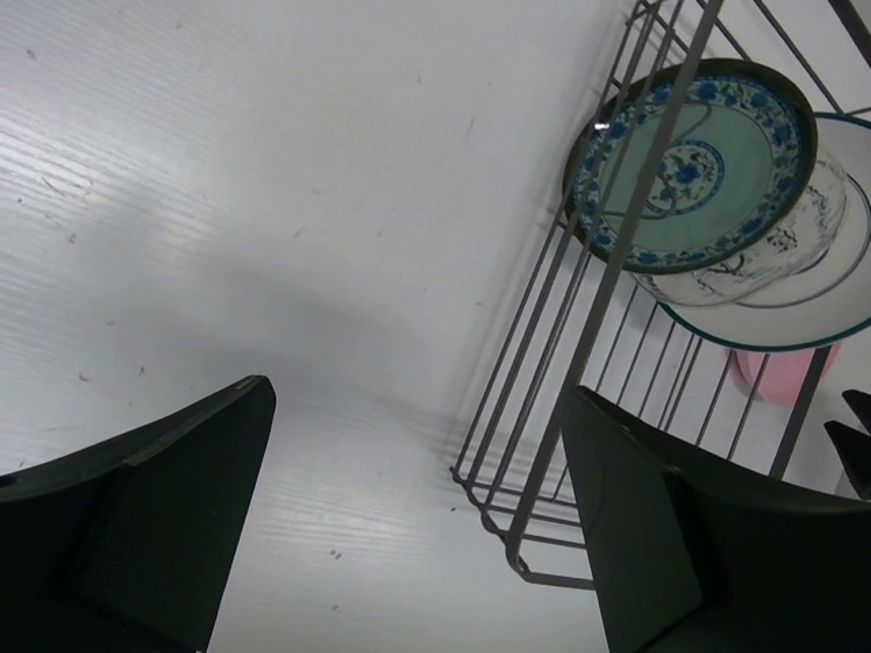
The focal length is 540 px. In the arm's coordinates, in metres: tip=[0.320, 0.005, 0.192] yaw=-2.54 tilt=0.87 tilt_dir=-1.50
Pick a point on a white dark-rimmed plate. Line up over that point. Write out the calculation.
White dark-rimmed plate: at (817, 291)
Going straight down, the gripper lands at: (263, 314)
Error right in the image ~ 0.338 m
Error up in the image ~ 0.010 m
Image right, in the arm's axes = (cos(yaw), sin(yaw)) = (cos(-2.54), sin(-2.54)) = (-0.824, -0.566)
Image up, in the arm's axes = (-sin(yaw), cos(yaw)) = (0.566, -0.824)
Move = error right * image right + error up * image up = 0.338 * (-0.824, -0.566) + 0.010 * (0.566, -0.824) = (-0.273, -0.200) m
Goal = tip + move = (0.320, 0.005) + (-0.273, -0.200) = (0.047, -0.195) m
Distance to move = sqrt((-0.273)**2 + (-0.200)**2) = 0.338 m
Already lined up (within 0.02 m)? 0.338 >= 0.02, so no
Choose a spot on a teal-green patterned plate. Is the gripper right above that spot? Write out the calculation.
Teal-green patterned plate: at (693, 166)
Going straight down, the gripper lands at: (263, 314)
Error right in the image ~ 0.257 m
Error up in the image ~ 0.092 m
Image right, in the arm's axes = (cos(yaw), sin(yaw)) = (cos(-2.54), sin(-2.54)) = (-0.824, -0.566)
Image up, in the arm's axes = (-sin(yaw), cos(yaw)) = (0.566, -0.824)
Move = error right * image right + error up * image up = 0.257 * (-0.824, -0.566) + 0.092 * (0.566, -0.824) = (-0.160, -0.221) m
Goal = tip + move = (0.320, 0.005) + (-0.160, -0.221) = (0.160, -0.216) m
Distance to move = sqrt((-0.160)**2 + (-0.221)**2) = 0.273 m
Lined up (within 0.02 m)? 0.273 >= 0.02, so no
